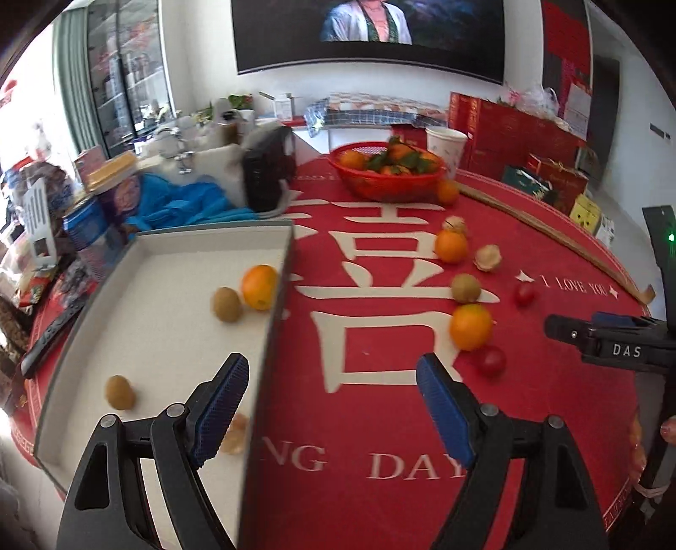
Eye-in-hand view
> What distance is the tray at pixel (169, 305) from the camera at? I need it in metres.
0.216 metres
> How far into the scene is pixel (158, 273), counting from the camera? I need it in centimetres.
24.8 centimetres
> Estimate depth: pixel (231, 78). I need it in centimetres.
132.9 centimetres
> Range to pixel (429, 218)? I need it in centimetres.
30.3 centimetres
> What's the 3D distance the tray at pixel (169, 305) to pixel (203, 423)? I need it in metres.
0.192 metres
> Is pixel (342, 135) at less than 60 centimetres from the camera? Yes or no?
no
